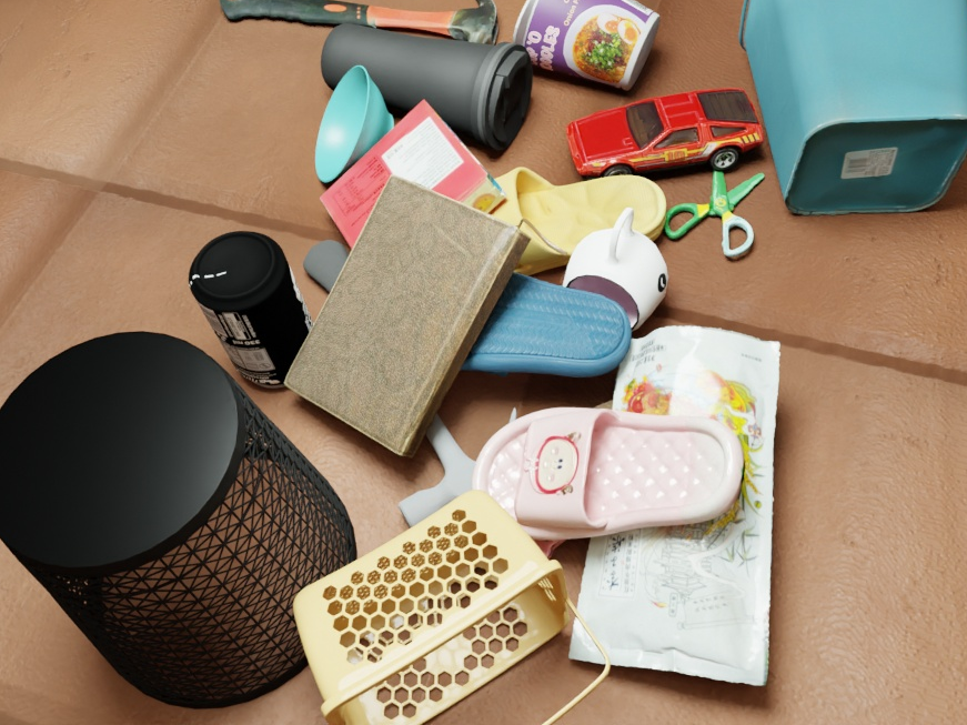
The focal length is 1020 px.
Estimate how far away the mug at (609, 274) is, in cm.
89.8
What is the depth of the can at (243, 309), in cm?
88.0
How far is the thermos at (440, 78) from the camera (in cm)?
105.7
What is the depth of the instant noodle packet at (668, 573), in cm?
79.4
